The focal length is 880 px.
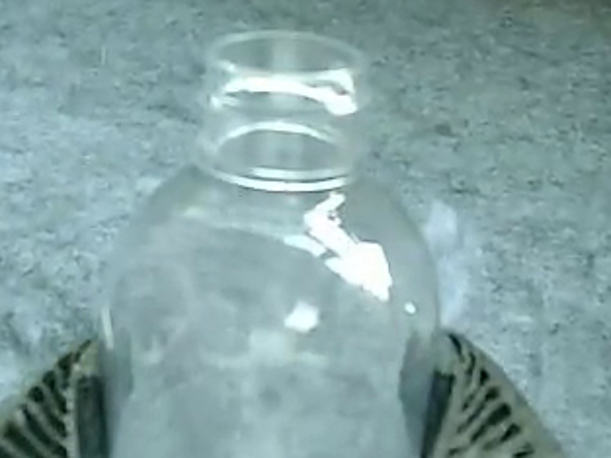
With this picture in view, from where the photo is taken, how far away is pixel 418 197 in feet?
0.855

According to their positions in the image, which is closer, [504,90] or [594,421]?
[594,421]

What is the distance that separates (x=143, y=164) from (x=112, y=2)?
0.088 m

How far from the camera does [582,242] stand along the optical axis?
25.3cm

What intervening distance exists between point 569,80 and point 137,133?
0.489 feet

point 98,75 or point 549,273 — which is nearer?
point 549,273

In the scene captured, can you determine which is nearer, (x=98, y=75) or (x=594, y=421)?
(x=594, y=421)

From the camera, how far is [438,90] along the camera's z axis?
0.296 meters

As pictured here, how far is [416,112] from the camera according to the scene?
11.32 inches

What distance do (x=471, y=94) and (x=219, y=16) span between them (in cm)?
9.5

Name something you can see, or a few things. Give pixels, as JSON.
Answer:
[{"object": "clear bottle", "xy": [270, 283]}]

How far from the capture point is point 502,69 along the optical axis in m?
0.307

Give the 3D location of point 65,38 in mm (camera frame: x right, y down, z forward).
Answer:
(-83, -66, 301)

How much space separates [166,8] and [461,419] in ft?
0.797

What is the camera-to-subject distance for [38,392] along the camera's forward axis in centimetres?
11.2

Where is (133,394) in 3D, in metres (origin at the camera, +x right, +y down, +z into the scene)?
(-0.023, 0.022, 0.117)

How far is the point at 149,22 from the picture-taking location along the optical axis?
311mm

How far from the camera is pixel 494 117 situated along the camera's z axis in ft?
0.947
